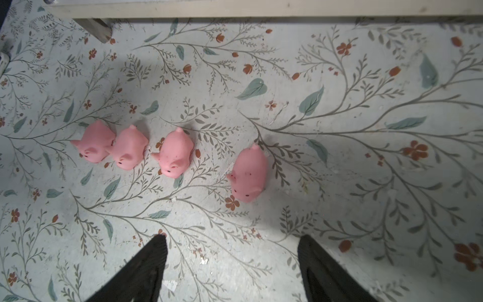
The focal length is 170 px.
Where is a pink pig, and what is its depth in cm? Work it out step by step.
Position in the image: (247, 177)
Edge pixels: (236, 198), (262, 152)
Span in the image = sqrt((262 - 236)^2 + (198 - 152)^2) = 53 px
Real span ≈ 4.6 cm
Depth = focal length * real span / span in the image = 170 * 4.6 / 53 = 14.8 cm
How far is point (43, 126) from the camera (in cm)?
26.4
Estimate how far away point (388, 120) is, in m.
0.15
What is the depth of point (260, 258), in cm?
15.6
